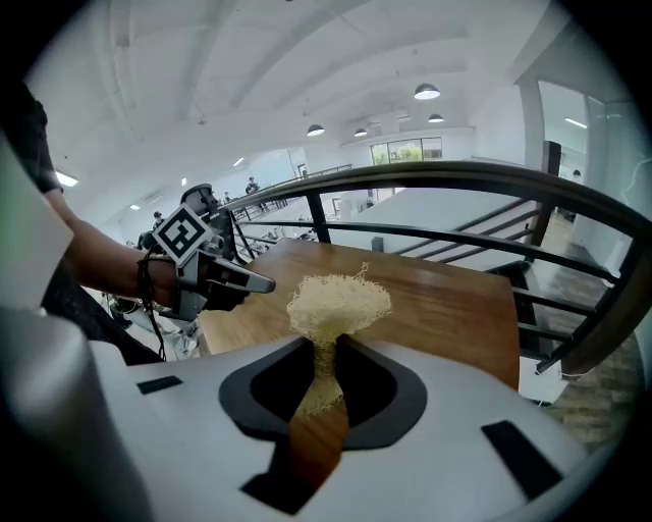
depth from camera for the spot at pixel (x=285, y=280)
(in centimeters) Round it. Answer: 55 cm
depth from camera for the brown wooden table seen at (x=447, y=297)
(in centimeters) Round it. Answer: 32 cm
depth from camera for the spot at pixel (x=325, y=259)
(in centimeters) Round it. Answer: 60 cm
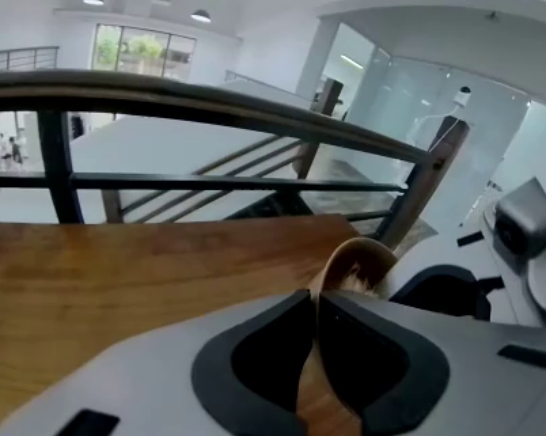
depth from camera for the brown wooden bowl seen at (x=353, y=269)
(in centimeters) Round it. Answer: 14 cm
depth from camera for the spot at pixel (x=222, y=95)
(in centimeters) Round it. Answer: 39 cm
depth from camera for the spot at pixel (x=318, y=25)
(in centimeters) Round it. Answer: 209 cm
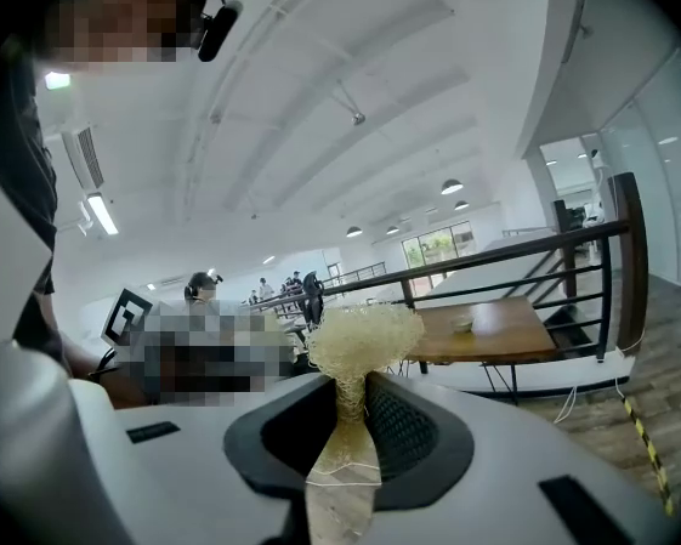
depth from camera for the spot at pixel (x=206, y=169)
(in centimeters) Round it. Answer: 280 cm
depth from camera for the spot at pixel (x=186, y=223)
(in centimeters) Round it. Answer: 393 cm
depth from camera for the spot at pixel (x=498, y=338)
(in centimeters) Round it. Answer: 55 cm
